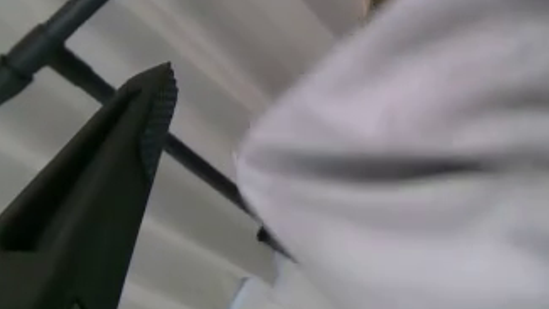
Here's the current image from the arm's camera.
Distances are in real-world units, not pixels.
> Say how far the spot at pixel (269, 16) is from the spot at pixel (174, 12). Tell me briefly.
It comes to 0.22 m.
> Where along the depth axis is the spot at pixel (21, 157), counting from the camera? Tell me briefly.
About 1.24 m from the camera.
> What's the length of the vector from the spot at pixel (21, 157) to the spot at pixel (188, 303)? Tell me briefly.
About 0.64 m apart.
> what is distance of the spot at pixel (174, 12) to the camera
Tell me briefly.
Its depth is about 1.19 m.
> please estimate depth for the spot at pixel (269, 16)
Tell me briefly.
1.28 m from the camera.
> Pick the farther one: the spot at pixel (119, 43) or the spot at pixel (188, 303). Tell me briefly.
The more distant is the spot at pixel (188, 303).
